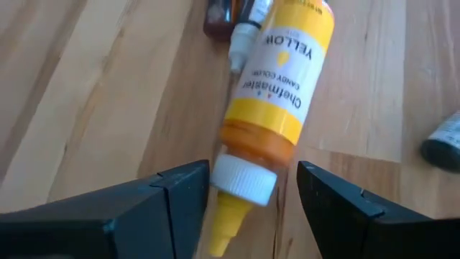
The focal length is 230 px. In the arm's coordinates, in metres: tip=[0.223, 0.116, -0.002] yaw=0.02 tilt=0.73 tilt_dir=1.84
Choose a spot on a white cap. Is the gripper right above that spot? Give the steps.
White cap: at (240, 177)
Going straight down, the gripper lands at: (257, 168)
Offset right in the picture ≈ -0.004 m
Offset up in the picture ≈ -0.006 m
Picture right, in the arm's axes = (cos(yaw), sin(yaw)) = (cos(0.02), sin(0.02)) = (1.000, 0.020)
Picture up, in the arm's axes = (-sin(yaw), cos(yaw)) = (-0.020, 1.000)
Move = offset right × picture right + offset up × picture up = -0.004 × (1.000, 0.020) + (-0.006) × (-0.020, 1.000) = (-0.004, -0.006) m
New position = tip + move = (0.223, 0.116) + (-0.004, -0.006) = (0.219, 0.110) m
Distance to move = √((-0.004)² + (-0.006)²) = 0.007 m
Lined up (within 0.02 m)? 0.007 < 0.02, so yes
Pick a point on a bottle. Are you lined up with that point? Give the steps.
Bottle: at (266, 115)
Going straight down, the gripper lands at: (257, 168)
Offset right in the picture ≈ 0.006 m
Offset up in the picture ≈ 0.018 m
Picture right, in the arm's axes = (cos(yaw), sin(yaw)) = (cos(0.02), sin(0.02)) = (1.000, 0.020)
Picture up, in the arm's axes = (-sin(yaw), cos(yaw)) = (-0.020, 1.000)
Move = offset right × picture right + offset up × picture up = 0.006 × (1.000, 0.020) + 0.018 × (-0.020, 1.000) = (0.006, 0.018) m
New position = tip + move = (0.223, 0.116) + (0.006, 0.018) = (0.229, 0.134) m
Distance to move = √(0.006² + 0.018²) = 0.019 m
Lined up (within 0.02 m)? 0.019 < 0.02, so yes
